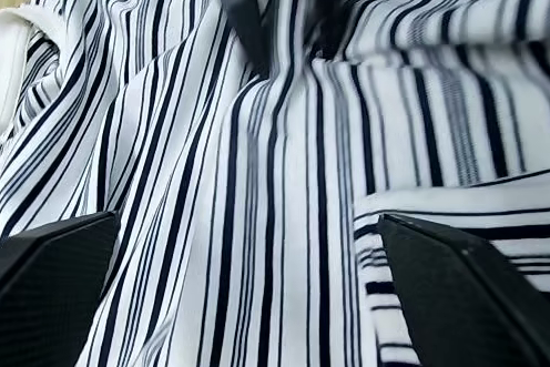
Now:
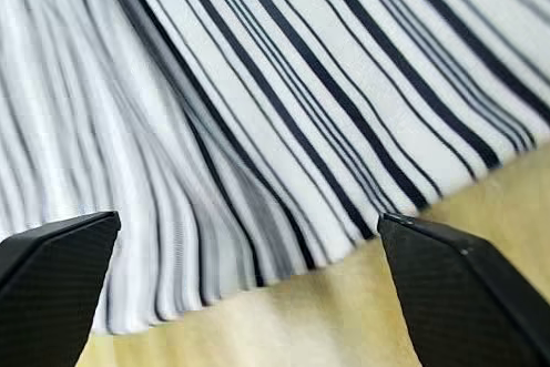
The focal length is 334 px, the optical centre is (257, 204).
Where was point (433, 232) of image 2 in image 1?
on the gripper
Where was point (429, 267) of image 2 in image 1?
on the gripper
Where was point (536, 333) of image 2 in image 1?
on the gripper
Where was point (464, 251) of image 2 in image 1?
on the gripper
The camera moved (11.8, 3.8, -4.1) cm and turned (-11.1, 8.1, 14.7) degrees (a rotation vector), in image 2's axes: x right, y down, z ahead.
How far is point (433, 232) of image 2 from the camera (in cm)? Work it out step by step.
In image 1: it moves with the camera, so can't triangulate
Depth ~ 7.3 cm
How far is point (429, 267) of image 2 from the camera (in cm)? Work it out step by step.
In image 1: it moves with the camera, so can't triangulate
Depth ~ 7.2 cm
